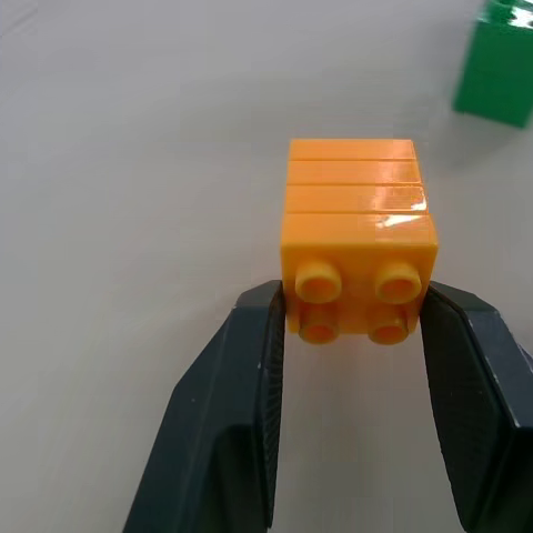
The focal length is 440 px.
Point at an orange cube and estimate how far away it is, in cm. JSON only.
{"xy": [360, 239], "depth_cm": 8.9}
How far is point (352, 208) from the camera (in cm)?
9.7
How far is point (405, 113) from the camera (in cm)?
17.5
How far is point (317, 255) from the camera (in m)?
0.091
